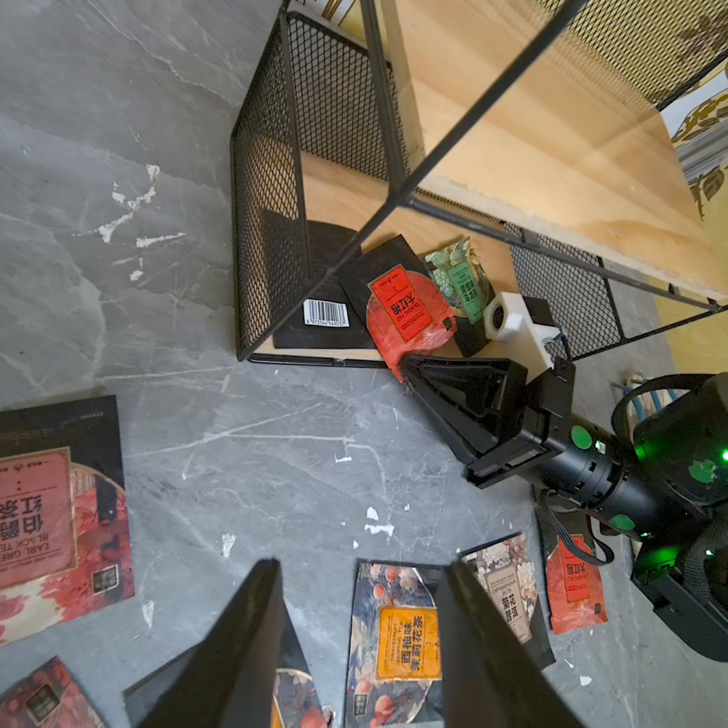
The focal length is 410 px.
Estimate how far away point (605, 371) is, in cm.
50.6
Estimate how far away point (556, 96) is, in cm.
20.5
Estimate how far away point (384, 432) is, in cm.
29.6
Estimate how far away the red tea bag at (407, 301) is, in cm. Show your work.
True size: about 5.8 cm
Edge pixels: (366, 327), (435, 284)
Size in the image = sqrt((435 - 366)^2 + (327 - 284)^2) = 81 px
Depth = focal length * true size / size in the image = 410 * 5.8 / 81 = 29.4 cm
